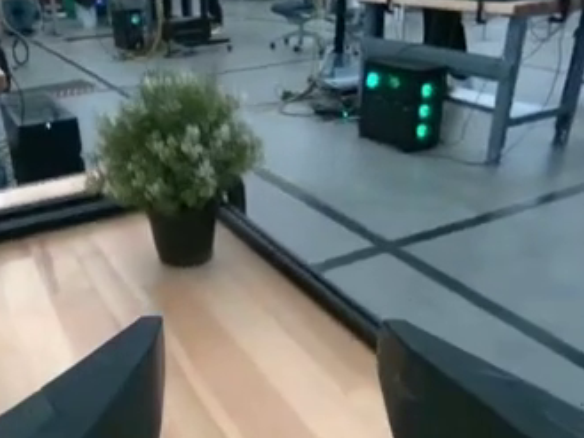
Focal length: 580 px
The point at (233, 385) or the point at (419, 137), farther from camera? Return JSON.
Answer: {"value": "point at (419, 137)"}
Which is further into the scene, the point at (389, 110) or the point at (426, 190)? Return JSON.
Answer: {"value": "point at (389, 110)"}
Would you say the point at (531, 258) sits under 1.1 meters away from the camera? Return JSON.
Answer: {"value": false}
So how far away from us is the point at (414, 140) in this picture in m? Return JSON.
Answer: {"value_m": 3.91}
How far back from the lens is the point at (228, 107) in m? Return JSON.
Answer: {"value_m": 0.60}
